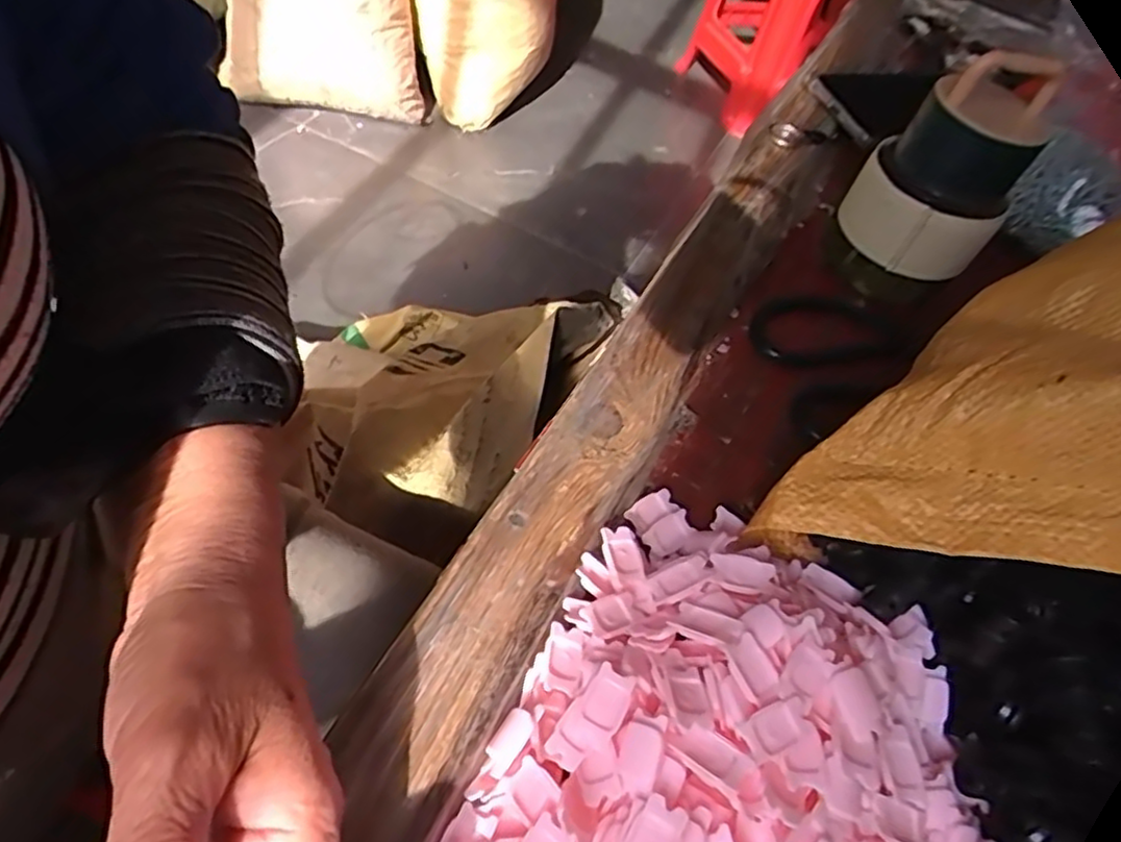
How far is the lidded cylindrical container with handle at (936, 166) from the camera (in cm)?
37.9
